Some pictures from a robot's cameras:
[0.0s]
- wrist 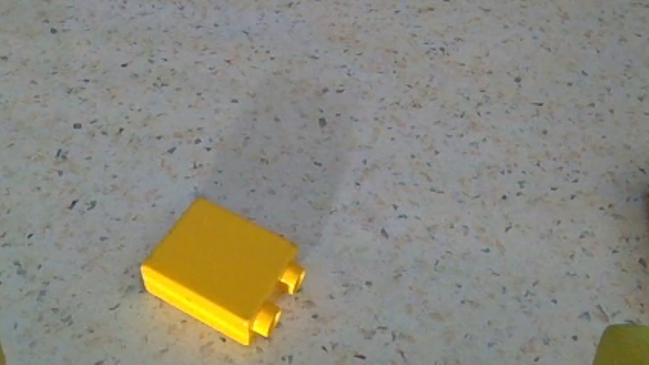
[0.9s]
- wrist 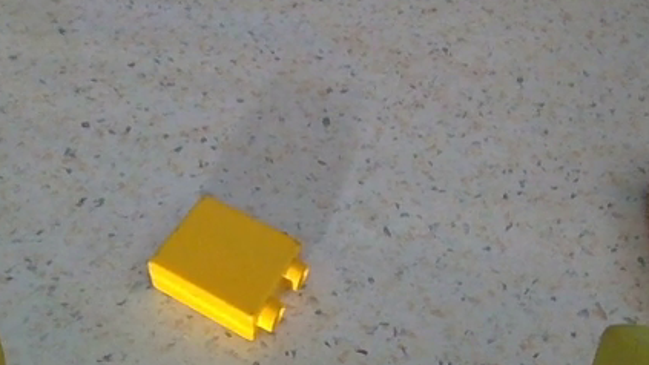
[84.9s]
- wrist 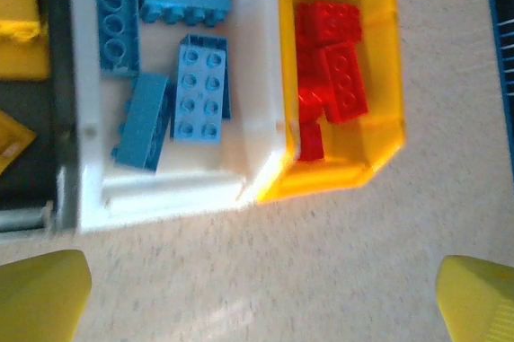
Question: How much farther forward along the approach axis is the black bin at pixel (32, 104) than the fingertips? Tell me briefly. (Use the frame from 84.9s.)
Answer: Around 13.7 centimetres to go.

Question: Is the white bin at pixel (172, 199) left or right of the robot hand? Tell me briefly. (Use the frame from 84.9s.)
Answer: Looks like left.

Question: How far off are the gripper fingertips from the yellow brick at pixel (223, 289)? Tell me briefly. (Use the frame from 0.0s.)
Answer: Roughly 8.6 centimetres.

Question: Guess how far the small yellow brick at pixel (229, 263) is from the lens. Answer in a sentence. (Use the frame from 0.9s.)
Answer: It's roughly 18.6 centimetres from the lens.

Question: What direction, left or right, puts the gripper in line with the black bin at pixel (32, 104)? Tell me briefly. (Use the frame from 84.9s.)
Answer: Left, that's it.

